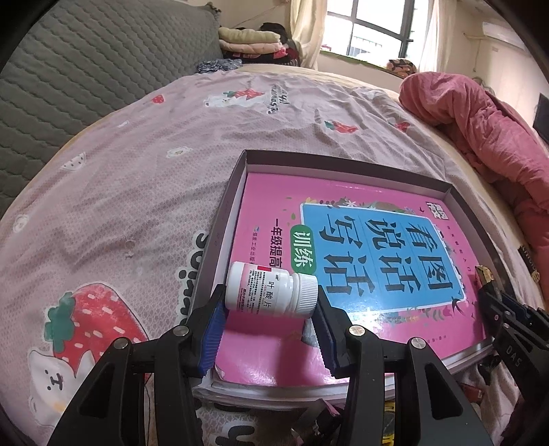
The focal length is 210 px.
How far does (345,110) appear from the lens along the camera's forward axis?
44.6 cm

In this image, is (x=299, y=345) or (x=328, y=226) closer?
(x=299, y=345)

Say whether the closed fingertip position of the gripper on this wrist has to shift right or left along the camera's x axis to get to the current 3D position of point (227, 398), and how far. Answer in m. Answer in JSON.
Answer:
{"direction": "left", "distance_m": 0.020}

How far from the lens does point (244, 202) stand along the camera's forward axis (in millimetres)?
202

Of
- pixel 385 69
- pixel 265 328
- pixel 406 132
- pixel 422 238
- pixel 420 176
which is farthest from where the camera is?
pixel 385 69

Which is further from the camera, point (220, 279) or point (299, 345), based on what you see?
point (220, 279)

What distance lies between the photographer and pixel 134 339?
0.354 feet

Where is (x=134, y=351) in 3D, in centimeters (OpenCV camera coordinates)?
(-5.5, 4.7, 6.2)

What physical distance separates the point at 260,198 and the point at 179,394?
0.605 ft

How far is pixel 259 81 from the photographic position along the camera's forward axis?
0.572 metres

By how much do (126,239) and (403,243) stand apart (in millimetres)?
263

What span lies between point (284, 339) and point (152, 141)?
0.333m

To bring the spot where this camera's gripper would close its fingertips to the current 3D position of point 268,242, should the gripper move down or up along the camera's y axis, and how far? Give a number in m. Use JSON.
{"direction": "up", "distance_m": 0.029}

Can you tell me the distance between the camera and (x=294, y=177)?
0.235 m

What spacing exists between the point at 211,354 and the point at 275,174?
20.2cm

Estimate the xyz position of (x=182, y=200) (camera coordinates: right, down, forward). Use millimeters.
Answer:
(-88, -35, 197)

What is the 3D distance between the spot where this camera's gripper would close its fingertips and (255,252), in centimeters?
4.3

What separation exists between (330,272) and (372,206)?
0.105 meters

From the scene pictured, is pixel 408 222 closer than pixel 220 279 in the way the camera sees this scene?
No

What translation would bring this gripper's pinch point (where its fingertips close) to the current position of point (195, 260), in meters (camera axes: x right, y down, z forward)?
(-0.060, -0.015, 0.031)

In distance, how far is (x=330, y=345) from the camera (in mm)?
72

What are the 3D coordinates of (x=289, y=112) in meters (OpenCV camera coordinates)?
(0.038, -0.254, 0.385)

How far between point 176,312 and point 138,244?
0.076 metres

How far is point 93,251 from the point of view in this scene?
0.149m

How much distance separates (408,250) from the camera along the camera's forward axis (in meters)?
0.174

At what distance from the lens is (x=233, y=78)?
1.964 feet

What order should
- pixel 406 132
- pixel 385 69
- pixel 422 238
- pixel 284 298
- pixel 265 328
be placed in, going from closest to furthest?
pixel 284 298 → pixel 265 328 → pixel 422 238 → pixel 406 132 → pixel 385 69
